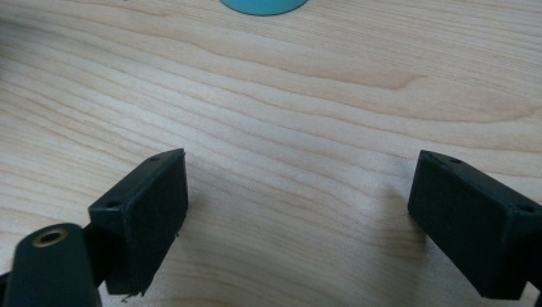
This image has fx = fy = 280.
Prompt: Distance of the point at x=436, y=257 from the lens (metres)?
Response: 0.093 m

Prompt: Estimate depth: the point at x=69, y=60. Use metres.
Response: 0.137 m

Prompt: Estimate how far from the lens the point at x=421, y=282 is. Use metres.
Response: 0.090 m

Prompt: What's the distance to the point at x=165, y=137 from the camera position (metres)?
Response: 0.116 m

